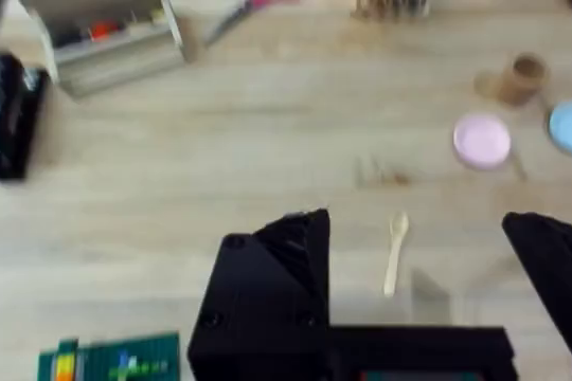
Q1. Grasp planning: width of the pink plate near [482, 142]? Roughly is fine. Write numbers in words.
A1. eight centimetres

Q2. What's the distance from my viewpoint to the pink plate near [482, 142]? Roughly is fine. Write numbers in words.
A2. fifty-five centimetres

